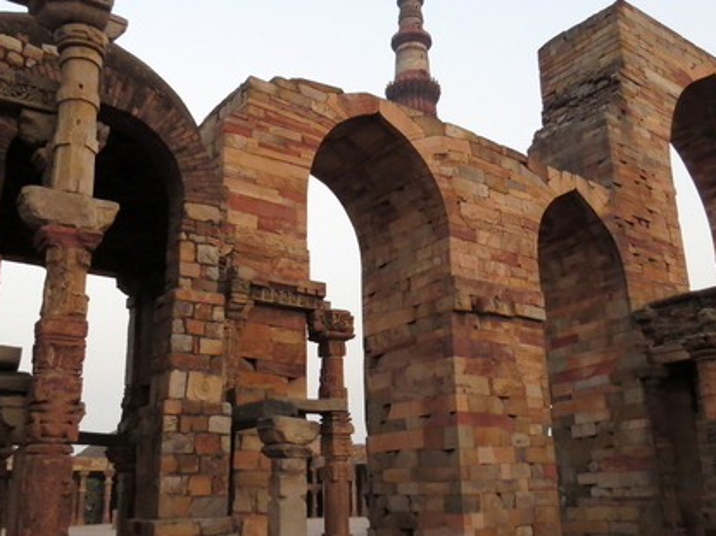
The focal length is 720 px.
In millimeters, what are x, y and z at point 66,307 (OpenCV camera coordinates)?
(-2297, 314, 5658)

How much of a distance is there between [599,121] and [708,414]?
683cm

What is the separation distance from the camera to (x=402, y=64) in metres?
40.8

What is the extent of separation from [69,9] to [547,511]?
9283mm

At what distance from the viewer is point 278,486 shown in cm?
641

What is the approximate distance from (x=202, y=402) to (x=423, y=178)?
5971mm

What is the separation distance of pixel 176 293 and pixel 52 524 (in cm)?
260

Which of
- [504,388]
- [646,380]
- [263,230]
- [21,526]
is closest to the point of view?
[21,526]

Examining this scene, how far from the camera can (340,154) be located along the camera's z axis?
12244mm

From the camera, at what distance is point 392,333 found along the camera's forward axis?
1203cm

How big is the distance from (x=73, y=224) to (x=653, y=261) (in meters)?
12.1

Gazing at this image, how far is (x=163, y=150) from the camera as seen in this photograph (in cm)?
765

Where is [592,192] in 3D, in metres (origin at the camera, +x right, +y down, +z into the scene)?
(4.57, -1.47, 14.06)

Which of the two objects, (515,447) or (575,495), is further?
(575,495)

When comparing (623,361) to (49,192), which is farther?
(623,361)

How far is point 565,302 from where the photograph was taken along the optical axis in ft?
49.2

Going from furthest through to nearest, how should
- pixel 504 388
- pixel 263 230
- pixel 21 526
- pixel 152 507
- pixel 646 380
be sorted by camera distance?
pixel 646 380, pixel 504 388, pixel 263 230, pixel 152 507, pixel 21 526

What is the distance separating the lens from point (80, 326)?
5.68 metres

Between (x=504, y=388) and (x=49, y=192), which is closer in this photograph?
(x=49, y=192)

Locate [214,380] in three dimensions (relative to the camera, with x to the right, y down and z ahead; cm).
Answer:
(-145, 113, 725)

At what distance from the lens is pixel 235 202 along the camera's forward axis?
366 inches

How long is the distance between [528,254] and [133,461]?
7262 mm

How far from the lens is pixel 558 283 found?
15.1 meters
